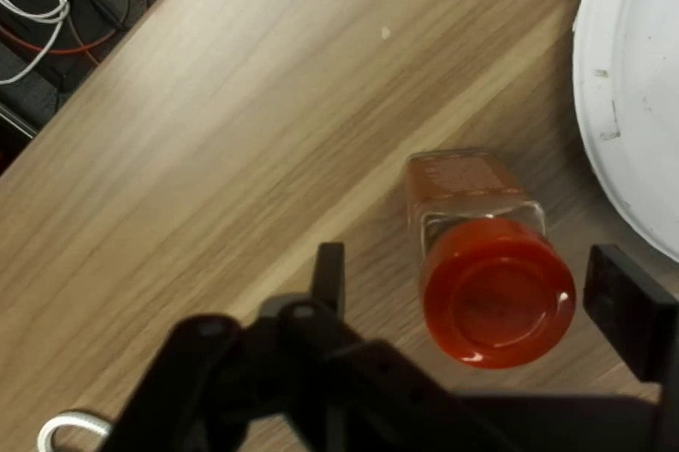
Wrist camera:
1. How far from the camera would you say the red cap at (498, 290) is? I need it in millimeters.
152mm.
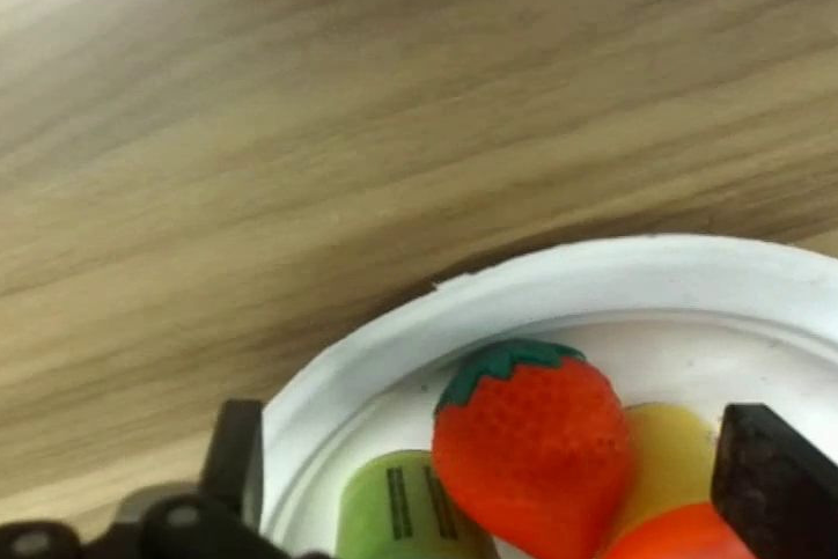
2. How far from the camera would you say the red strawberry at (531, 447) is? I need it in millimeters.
174mm.
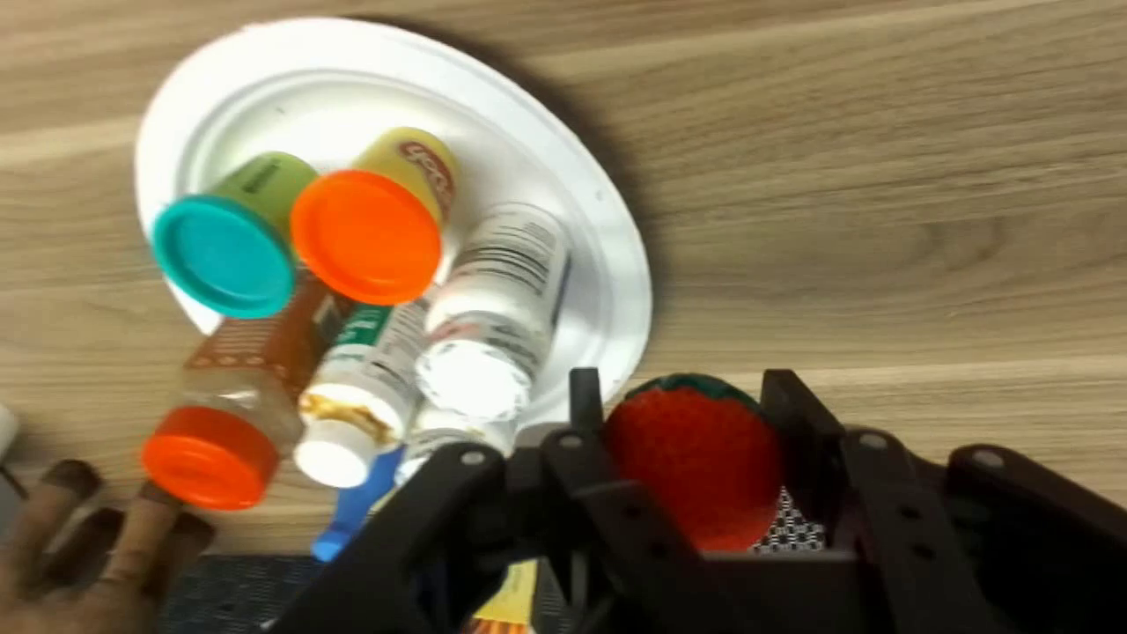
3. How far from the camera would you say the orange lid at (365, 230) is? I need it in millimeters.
217mm.
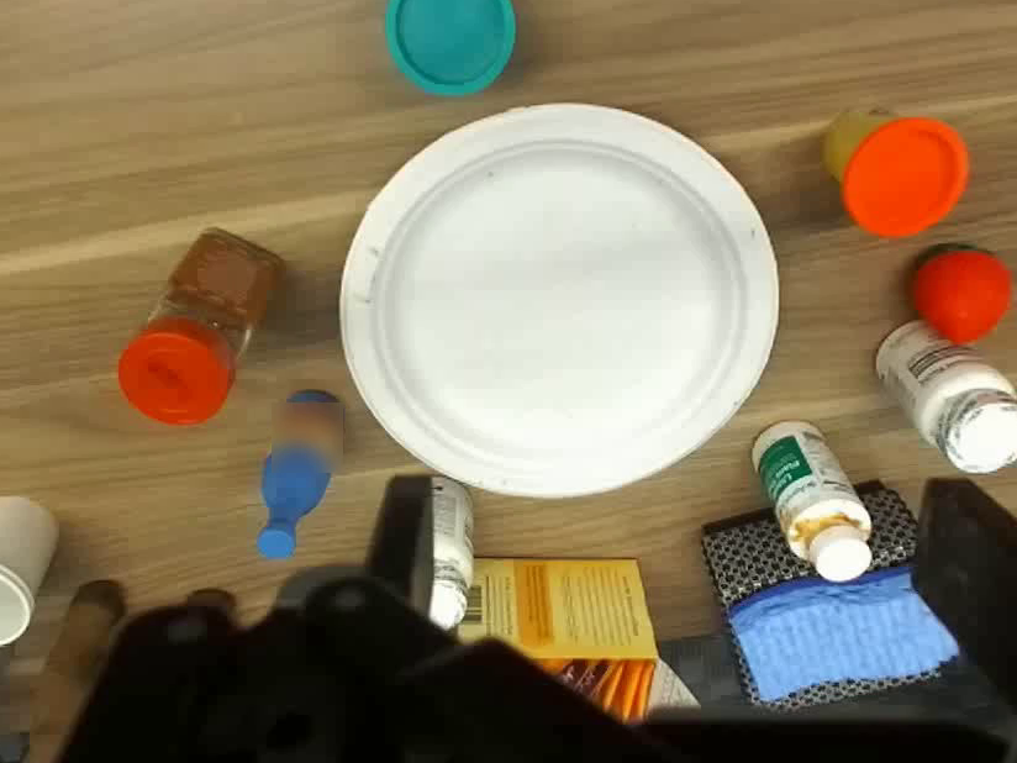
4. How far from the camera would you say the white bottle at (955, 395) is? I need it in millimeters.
428mm.
